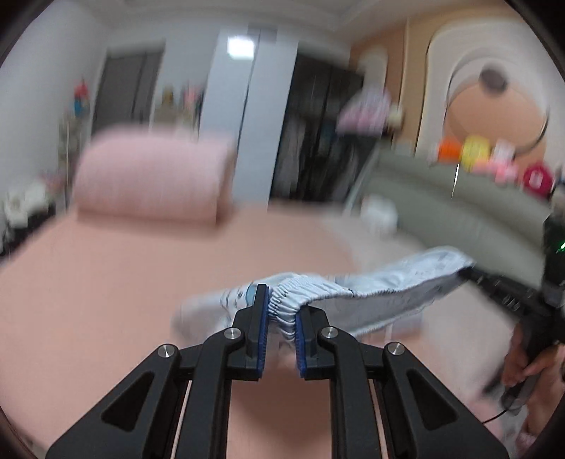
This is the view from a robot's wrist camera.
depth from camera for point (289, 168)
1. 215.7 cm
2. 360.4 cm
1
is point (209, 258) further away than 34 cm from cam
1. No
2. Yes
2
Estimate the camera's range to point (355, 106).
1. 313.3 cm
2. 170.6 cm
2
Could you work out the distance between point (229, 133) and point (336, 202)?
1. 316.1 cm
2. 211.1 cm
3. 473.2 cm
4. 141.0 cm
4
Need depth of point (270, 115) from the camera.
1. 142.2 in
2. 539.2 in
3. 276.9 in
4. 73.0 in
4
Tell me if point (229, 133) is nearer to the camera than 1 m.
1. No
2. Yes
1
